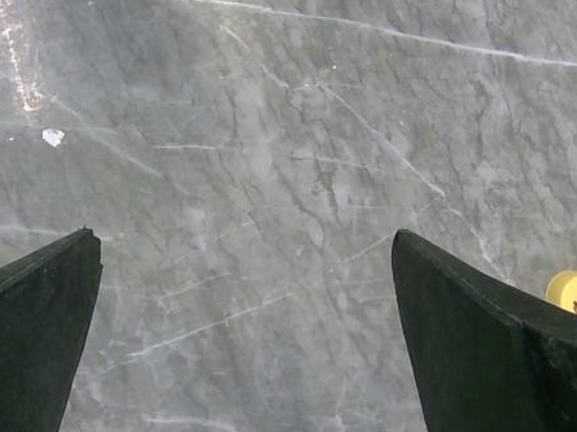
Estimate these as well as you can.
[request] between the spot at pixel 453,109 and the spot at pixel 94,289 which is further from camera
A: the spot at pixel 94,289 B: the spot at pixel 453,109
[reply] B
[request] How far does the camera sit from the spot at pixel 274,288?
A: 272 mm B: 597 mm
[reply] A
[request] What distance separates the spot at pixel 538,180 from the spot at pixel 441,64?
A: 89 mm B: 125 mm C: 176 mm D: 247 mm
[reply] A
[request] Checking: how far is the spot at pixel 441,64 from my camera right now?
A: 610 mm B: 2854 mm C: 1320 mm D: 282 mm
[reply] D
